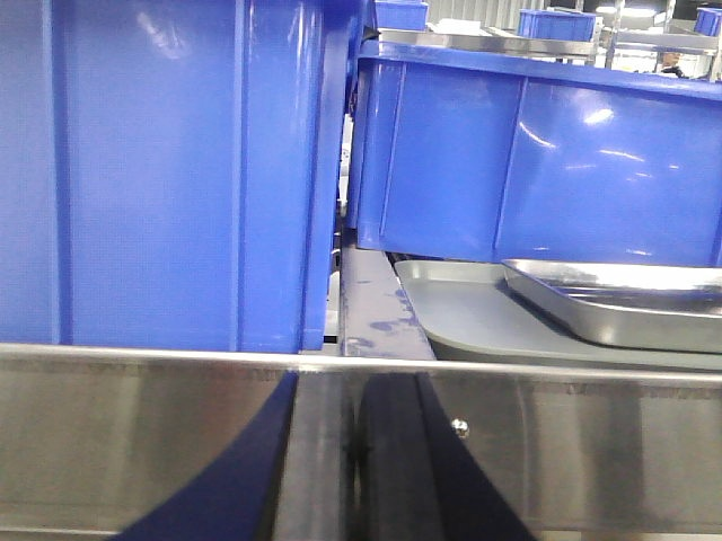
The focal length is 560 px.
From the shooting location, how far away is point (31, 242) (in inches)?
8.68

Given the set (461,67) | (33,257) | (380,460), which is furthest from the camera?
(461,67)

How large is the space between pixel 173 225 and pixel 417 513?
0.636ft

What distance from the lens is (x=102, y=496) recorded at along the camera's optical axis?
0.22m

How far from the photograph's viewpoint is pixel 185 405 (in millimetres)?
221

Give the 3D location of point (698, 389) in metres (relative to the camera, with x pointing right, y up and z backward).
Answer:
(0.144, -0.059, -0.231)

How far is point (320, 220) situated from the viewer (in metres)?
0.22

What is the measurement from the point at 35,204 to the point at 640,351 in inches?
13.18

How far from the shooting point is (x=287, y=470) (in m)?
0.09

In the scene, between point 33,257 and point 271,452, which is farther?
point 33,257

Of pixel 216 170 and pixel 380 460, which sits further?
pixel 216 170

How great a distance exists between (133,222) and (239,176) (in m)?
0.05

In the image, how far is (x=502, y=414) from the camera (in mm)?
222

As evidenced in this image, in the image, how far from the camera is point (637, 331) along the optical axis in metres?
0.33

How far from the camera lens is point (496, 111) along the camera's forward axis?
47.2 cm

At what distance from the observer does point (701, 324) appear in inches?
13.78

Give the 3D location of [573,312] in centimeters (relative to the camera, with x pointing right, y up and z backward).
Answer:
(13.2, -3.9, -32.8)

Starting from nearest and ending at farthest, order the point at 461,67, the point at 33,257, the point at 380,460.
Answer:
1. the point at 380,460
2. the point at 33,257
3. the point at 461,67

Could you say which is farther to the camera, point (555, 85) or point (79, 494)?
point (555, 85)

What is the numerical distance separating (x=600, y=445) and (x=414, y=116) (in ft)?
1.04

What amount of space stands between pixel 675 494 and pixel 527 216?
0.965 ft

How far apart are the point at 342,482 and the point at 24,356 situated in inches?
6.95

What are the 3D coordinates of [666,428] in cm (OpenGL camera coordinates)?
(12.9, -7.5, -22.8)
